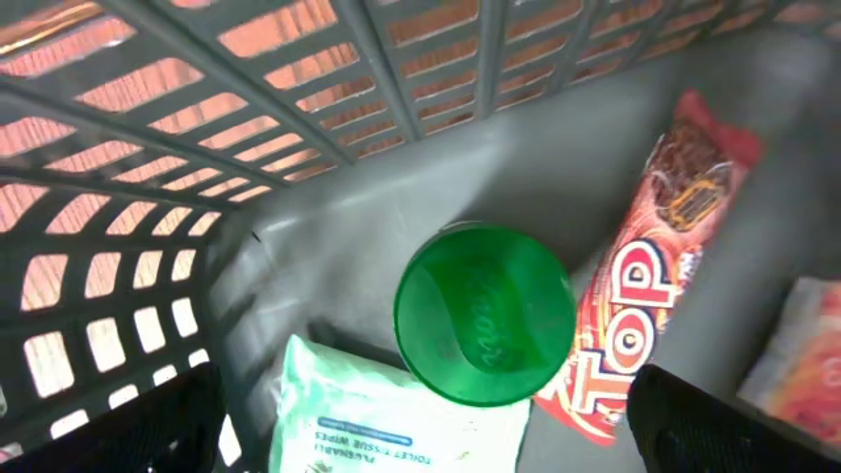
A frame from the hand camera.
Q1. Say the move that gets the fingers lined up with the pale green wipes pack at 381,427. Report lengths in centimeters.
A1. Correction is 2.1 cm to the left and 11.2 cm down.

Q2. Give me the range from the camera to the pink packet. Report lengths in centimeters.
A2. I'd estimate 20.2 cm.

Q3. By how much, and which way, is the green-lidded bottle off to the side of the gripper (centimeters)?
A3. Looks like 2.3 cm to the right.

Q4. Could you estimate how far the red TOP snack pack at 644,289 is from the fingertips of the gripper (centimeters)?
A4. Something like 15.9 cm.

Q5. Left or right: which way must the jaws travel to line up with the pink packet?
A5. Right!

Q6. How far should I advance the hand so its fingertips are level with the green-lidded bottle (centimeters)?
A6. Still 5.3 cm.

Q7. Does the TCP fall short of the pale green wipes pack at 381,427 after 6 cm along its heading? (yes/no)
A7. Yes

